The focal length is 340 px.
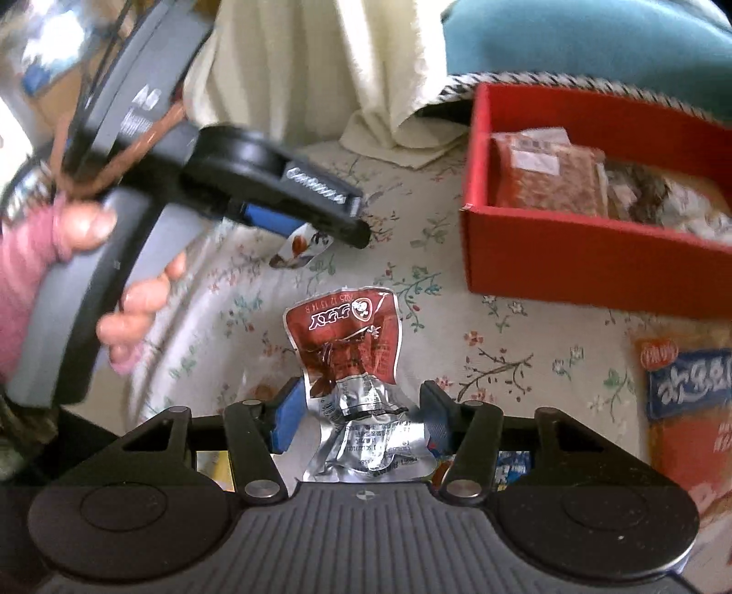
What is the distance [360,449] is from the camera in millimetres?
117

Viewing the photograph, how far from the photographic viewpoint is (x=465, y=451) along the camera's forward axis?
0.228ft

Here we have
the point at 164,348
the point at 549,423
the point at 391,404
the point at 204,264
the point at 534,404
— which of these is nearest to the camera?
the point at 549,423

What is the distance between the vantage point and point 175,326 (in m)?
0.285

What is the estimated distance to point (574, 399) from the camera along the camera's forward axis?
161 mm

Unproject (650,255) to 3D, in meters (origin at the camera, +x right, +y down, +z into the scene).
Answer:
(0.136, -0.027, 0.120)

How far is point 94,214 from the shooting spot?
9.3 cm

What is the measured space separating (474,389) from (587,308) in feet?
0.298

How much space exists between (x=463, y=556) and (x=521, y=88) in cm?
31.0

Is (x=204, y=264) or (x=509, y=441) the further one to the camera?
(x=204, y=264)

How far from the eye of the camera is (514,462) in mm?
147

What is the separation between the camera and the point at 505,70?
22.0 cm

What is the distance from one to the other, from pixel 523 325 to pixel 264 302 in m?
0.188

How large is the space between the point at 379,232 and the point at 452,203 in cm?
6.5

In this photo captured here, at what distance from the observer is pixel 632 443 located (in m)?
0.135

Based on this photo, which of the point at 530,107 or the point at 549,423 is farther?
the point at 530,107

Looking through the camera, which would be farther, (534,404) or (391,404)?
(534,404)

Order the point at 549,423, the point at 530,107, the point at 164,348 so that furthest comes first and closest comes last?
1. the point at 164,348
2. the point at 530,107
3. the point at 549,423

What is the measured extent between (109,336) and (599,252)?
8.90 inches

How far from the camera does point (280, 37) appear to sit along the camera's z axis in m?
0.251

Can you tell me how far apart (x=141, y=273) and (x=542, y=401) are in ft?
0.695

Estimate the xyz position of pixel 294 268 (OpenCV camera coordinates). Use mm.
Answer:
(-57, -34, 269)

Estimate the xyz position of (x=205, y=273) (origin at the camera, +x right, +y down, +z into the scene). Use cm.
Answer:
(-15.5, -3.6, 30.3)
